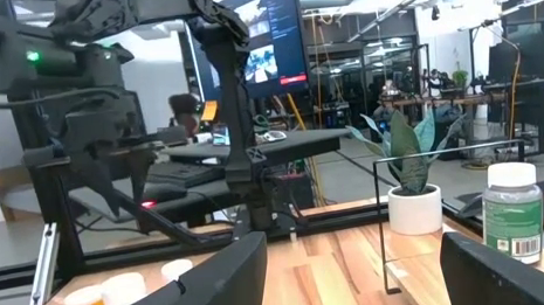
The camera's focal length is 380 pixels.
Report the distance the green label lies ahead of the fingertips along the gripper's heading. 27.9 cm
Lateral offset direction of the cap located at x=508, y=174 relative to the TCP: left or right? right
The green label sideways from the fingers: how far? right by 20.1 cm
What forward advance puts the fingertips level with the cap located at x=508, y=174? 30.2 cm
